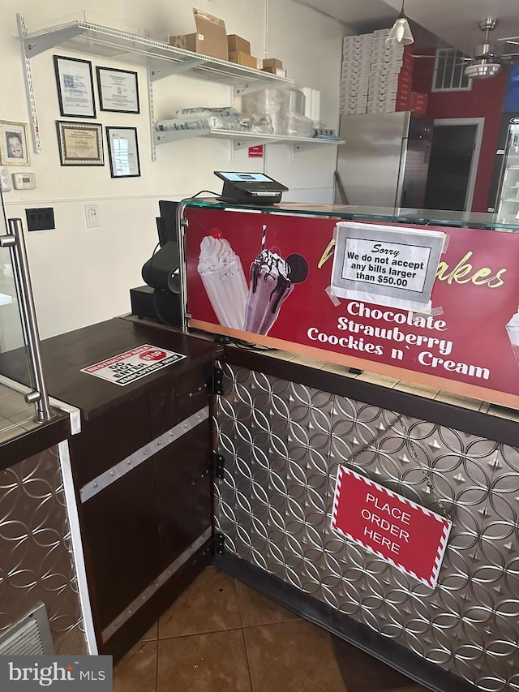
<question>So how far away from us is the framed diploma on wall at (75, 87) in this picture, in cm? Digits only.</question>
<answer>337</answer>
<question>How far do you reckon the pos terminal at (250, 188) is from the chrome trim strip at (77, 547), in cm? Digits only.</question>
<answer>131</answer>
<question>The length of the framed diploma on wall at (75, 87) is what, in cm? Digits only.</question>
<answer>32</answer>
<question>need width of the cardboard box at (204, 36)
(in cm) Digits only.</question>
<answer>32</answer>
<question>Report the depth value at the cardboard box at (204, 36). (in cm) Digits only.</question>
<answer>365</answer>
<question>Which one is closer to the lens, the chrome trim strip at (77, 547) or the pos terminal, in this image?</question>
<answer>chrome trim strip</answer>
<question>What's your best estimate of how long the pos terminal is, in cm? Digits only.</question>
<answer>26</answer>
